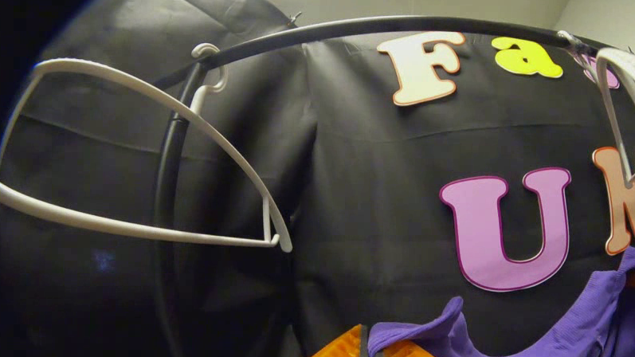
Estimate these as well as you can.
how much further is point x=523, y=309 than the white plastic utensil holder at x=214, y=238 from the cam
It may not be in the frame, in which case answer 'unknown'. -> unknown
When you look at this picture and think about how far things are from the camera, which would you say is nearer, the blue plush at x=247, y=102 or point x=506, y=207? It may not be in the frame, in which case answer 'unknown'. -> unknown
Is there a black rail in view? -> yes
